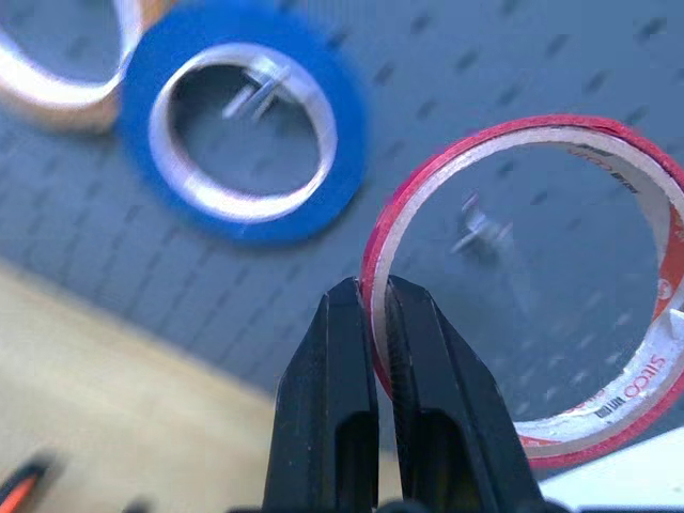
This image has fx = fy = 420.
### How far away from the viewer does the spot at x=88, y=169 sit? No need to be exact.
22 centimeters.

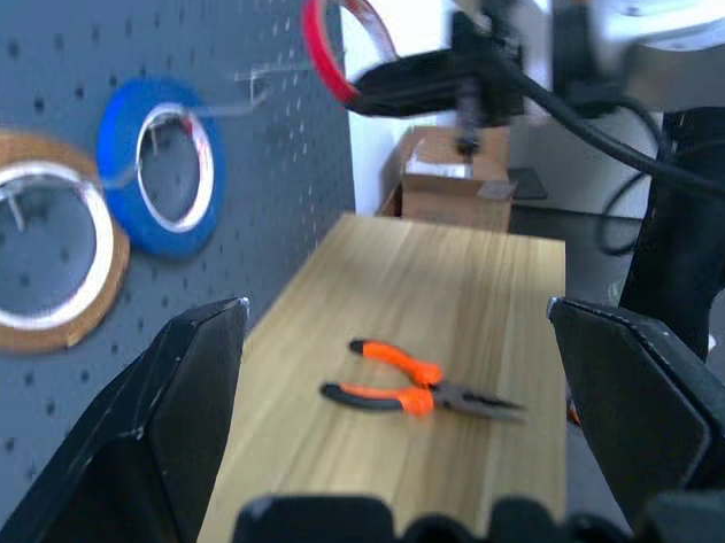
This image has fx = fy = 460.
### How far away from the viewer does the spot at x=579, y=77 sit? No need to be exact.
23 centimeters.

